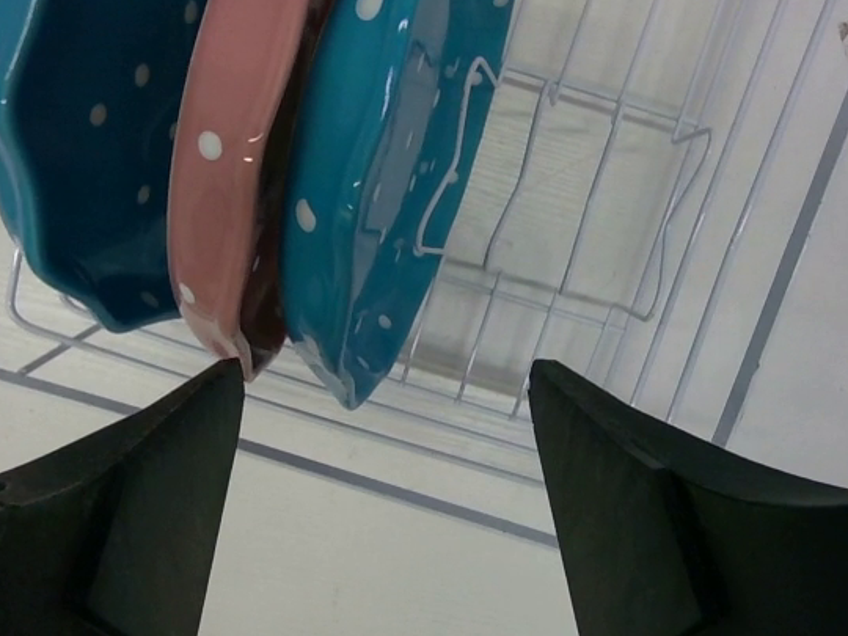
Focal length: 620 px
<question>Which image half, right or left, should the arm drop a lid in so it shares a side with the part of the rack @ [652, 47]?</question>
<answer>Right</answer>
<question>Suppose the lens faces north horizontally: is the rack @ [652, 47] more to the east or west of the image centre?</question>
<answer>East</answer>
